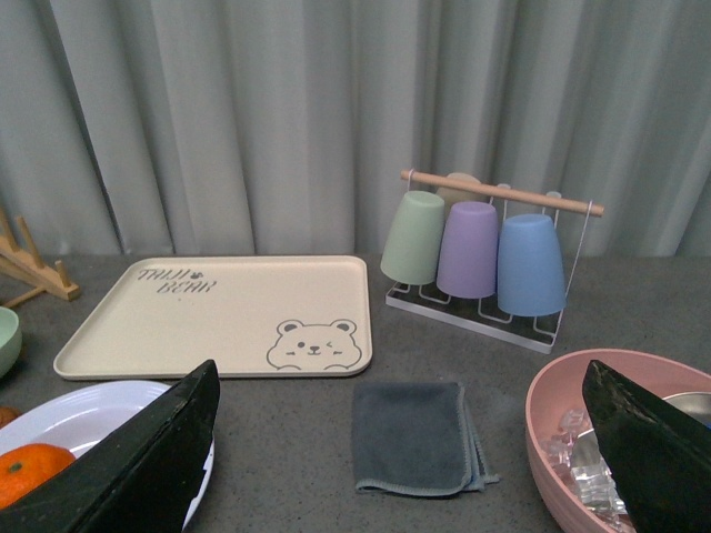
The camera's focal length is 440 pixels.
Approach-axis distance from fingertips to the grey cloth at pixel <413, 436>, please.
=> Only counting the approach direction, the grey cloth at pixel <413, 436> is forward of the fingertip plane by 21.7 cm.
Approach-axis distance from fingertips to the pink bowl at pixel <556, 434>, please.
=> Only counting the approach direction, the pink bowl at pixel <556, 434> is forward of the fingertip plane by 19.8 cm.
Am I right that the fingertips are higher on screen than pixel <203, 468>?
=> Yes.
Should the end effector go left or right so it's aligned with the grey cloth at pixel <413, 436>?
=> To grasp the grey cloth at pixel <413, 436>, the jaws have to slide right.
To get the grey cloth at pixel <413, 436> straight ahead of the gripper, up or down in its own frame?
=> In gripper coordinates, the vertical direction toward the grey cloth at pixel <413, 436> is down.
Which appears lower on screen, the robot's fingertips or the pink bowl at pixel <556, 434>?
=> In the picture, the pink bowl at pixel <556, 434> appears lower than the robot's fingertips.
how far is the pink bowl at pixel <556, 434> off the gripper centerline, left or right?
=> Lining my fingers up with the pink bowl at pixel <556, 434> takes a sideways move of 17.4 cm right.
